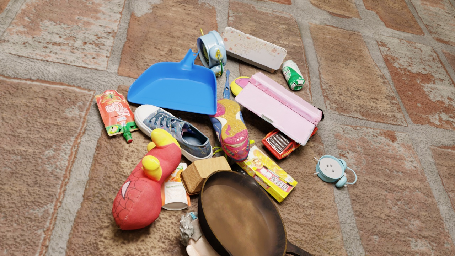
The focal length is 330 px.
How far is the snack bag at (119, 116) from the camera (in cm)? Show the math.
Endpoints: (108, 89), (127, 143)
Actual size ≈ 14.7 cm
Size in the image = √((127 - 108)² + (143 - 89)²) = 57 px
Distance from the camera = focal length × actual size / size in the image = 330 × 14.7 / 57 = 85.1 cm
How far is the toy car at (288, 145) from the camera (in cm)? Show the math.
Endpoints: (276, 158), (316, 127)
Actual size ≈ 14.4 cm
Size in the image = √((316 - 276)² + (158 - 127)²) = 51 px
Distance from the camera = focal length × actual size / size in the image = 330 × 14.4 / 51 = 93.2 cm
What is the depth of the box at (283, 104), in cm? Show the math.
Endpoints: (246, 85), (314, 129)
Actual size ≈ 23.1 cm
Size in the image = √((314 - 246)² + (129 - 85)²) = 81 px
Distance from the camera = focal length × actual size / size in the image = 330 × 23.1 / 81 = 94.1 cm
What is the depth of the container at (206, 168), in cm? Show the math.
Endpoints: (184, 185), (224, 157)
Actual size ≈ 11.8 cm
Size in the image = √((224 - 184)² + (185 - 157)²) = 49 px
Distance from the camera = focal length × actual size / size in the image = 330 × 11.8 / 49 = 79.5 cm
